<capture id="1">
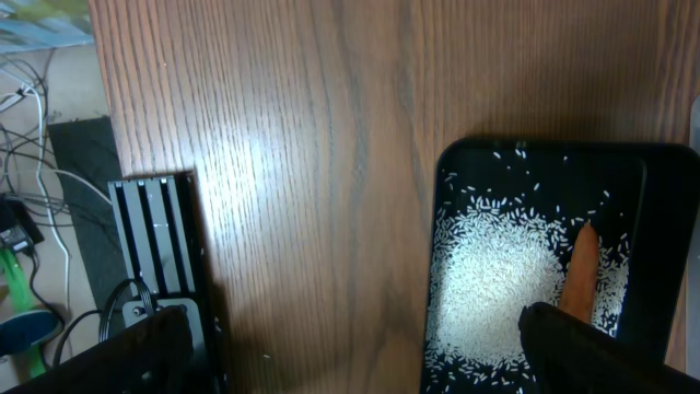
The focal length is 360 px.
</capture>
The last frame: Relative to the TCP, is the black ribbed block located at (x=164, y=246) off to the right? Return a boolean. False
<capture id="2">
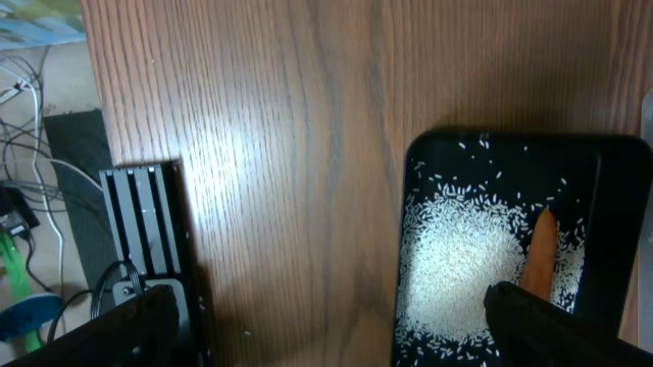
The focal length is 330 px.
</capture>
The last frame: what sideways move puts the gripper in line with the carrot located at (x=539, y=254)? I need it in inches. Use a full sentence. The horizontal offset in the image from the tool tip to the carrot located at (x=539, y=254) is 7.3 inches to the right.
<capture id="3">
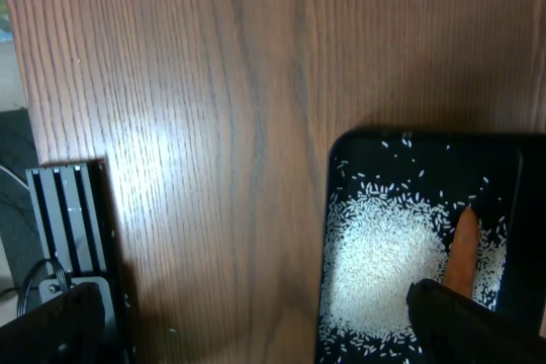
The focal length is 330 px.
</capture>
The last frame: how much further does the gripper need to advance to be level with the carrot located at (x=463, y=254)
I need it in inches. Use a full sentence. Projected onto the approach axis, the distance from the fingertips to the carrot located at (x=463, y=254) comes to 6.3 inches.
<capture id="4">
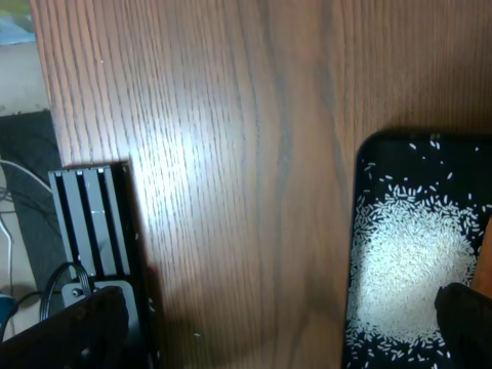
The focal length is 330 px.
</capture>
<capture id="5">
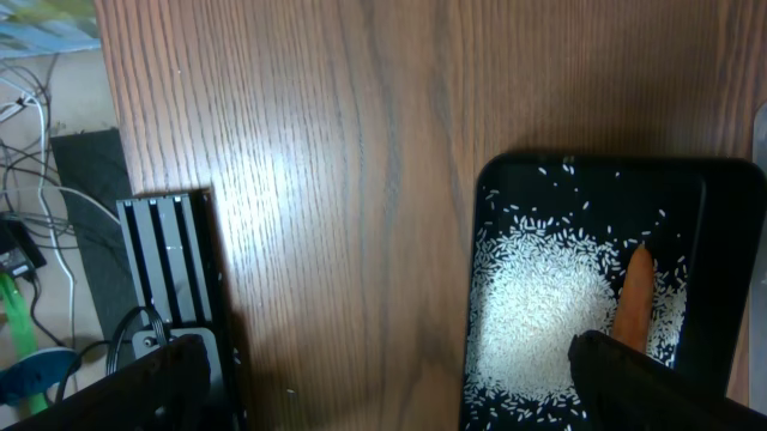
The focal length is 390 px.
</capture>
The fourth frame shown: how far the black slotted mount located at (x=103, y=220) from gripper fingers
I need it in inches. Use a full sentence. The distance separating the black slotted mount located at (x=103, y=220) from the fingertips is 10.4 inches.
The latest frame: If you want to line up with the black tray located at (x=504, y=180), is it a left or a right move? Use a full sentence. To grasp the black tray located at (x=504, y=180), the jaws have to slide right.
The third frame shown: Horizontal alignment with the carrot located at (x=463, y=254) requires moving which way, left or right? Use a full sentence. The carrot located at (x=463, y=254) lies to the gripper's right.
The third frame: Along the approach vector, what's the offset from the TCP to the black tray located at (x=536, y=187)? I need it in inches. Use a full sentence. The forward distance from the fingertips along the tool axis to the black tray located at (x=536, y=187) is 6.9 inches.
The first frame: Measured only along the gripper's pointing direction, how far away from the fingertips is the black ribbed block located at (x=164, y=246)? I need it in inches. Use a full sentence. Only counting the approach direction, the black ribbed block located at (x=164, y=246) is forward of the fingertip plane by 7.3 inches.
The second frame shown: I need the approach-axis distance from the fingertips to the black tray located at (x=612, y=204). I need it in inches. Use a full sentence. The black tray located at (x=612, y=204) lies ahead of the gripper tips, along the gripper axis, by 6.8 inches.
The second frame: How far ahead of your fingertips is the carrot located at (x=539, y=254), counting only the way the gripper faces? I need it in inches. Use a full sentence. In the gripper's forward direction, the gap from the tips to the carrot located at (x=539, y=254) measures 6.4 inches.
